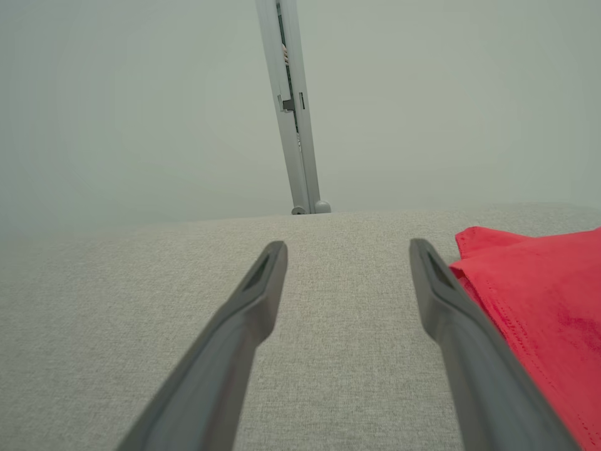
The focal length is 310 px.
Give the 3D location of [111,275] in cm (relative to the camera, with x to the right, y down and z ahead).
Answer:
(-21.7, 5.8, 38.2)

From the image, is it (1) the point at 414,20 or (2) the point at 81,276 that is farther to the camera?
(1) the point at 414,20

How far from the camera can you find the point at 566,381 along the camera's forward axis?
148 mm

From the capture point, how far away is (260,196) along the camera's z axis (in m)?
0.797

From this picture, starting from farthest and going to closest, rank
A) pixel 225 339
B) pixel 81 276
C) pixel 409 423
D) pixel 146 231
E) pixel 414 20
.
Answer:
1. pixel 414 20
2. pixel 146 231
3. pixel 81 276
4. pixel 409 423
5. pixel 225 339

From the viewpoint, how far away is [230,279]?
33.7cm

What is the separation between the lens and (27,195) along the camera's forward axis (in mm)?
904

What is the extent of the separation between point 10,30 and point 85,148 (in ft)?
0.912

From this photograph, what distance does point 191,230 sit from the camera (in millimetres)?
470

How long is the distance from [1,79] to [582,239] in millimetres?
1111

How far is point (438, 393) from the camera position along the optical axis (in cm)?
19.6

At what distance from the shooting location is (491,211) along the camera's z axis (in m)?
0.399

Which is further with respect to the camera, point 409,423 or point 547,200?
point 547,200

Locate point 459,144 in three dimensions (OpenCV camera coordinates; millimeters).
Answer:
(355, -181, 656)

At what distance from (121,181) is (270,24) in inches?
21.10

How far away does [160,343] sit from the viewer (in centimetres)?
27.4

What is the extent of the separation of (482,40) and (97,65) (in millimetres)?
804
